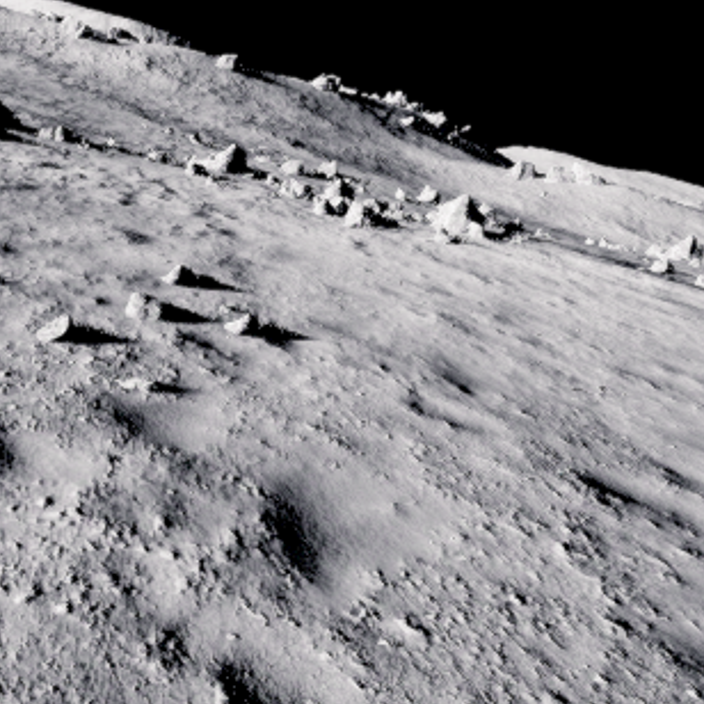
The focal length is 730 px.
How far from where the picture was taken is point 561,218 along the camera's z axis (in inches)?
3070

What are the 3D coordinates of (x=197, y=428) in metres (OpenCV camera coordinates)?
(-1.21, 0.59, 5.51)

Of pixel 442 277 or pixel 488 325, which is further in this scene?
pixel 442 277

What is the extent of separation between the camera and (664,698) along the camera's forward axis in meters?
3.97

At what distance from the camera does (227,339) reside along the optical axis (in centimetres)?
779

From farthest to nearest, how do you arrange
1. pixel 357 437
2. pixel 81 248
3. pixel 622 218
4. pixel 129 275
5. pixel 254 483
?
1. pixel 622 218
2. pixel 81 248
3. pixel 129 275
4. pixel 357 437
5. pixel 254 483

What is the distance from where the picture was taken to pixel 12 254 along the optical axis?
917cm

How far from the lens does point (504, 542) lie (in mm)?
5071

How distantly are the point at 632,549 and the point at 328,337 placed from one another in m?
4.28

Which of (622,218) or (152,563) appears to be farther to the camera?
(622,218)

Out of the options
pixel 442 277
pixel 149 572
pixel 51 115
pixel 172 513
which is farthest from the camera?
pixel 51 115

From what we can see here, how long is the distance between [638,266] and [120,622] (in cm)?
2004

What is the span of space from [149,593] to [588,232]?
243 ft

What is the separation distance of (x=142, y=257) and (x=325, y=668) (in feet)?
27.4

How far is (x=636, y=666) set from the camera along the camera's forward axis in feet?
13.7

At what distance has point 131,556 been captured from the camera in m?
3.81

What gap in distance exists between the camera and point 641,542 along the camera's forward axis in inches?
221

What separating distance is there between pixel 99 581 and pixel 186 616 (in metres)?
0.48

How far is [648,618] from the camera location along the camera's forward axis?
4660 millimetres

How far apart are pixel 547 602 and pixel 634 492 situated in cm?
230

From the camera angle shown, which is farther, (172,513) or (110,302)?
(110,302)

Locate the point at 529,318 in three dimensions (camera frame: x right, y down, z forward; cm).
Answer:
(273, -52, 1204)

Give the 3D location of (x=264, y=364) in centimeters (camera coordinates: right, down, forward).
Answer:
(-91, 13, 729)
